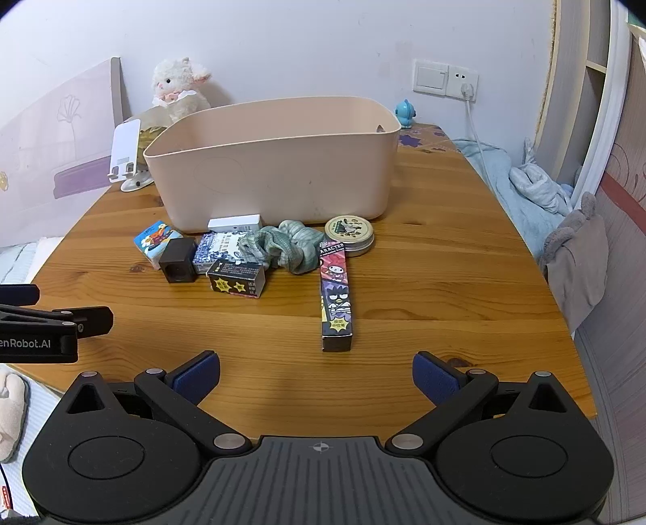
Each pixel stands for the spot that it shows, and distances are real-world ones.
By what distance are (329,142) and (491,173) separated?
52.1cm

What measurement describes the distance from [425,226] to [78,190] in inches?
39.48

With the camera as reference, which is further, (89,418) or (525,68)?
(525,68)

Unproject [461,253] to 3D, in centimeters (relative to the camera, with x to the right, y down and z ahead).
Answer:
(16.0, -3.5, 32.1)

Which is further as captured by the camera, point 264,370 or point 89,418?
point 264,370

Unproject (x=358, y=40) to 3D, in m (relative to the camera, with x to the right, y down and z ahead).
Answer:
(0.084, -0.573, 0.533)

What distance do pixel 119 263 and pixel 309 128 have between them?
0.344 metres

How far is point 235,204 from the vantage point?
1.029 feet

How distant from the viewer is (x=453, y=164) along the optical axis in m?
0.492

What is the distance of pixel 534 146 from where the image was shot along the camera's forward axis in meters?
0.654

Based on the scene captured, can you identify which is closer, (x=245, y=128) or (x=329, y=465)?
(x=329, y=465)

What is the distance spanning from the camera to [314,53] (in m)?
0.565

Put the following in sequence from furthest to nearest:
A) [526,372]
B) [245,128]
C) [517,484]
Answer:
[245,128] > [526,372] > [517,484]

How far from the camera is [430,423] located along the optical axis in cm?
6.4

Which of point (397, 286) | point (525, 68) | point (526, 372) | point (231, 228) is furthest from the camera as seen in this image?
point (525, 68)

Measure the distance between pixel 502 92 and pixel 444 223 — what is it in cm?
57.4

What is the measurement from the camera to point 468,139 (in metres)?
0.690

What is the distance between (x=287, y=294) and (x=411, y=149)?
42.8 cm

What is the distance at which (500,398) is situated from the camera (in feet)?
0.257

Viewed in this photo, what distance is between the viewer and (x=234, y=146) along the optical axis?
0.850 ft

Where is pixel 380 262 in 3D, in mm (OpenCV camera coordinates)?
(61, -23, 313)

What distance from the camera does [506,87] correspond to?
55.9cm

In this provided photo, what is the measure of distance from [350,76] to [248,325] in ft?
2.151
